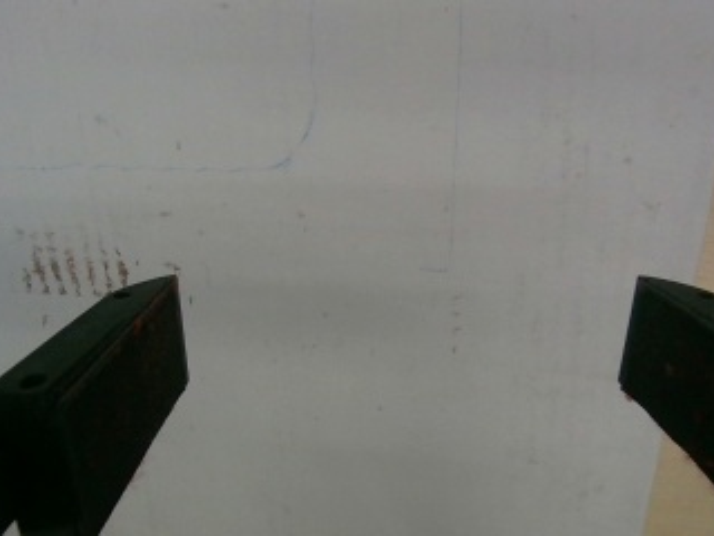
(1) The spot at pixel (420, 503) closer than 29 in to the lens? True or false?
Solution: True
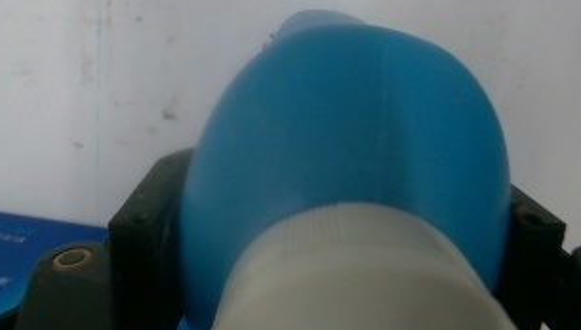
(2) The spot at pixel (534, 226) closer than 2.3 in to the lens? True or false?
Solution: False
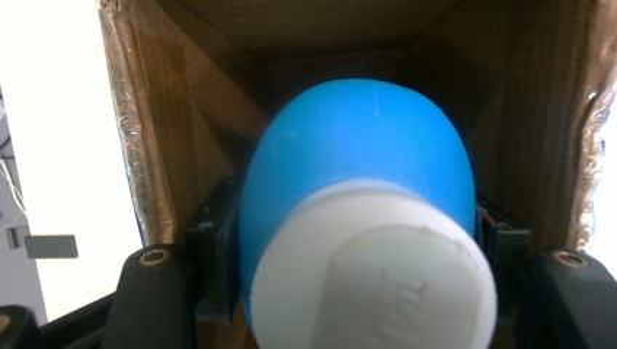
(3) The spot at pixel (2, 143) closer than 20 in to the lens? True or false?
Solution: True
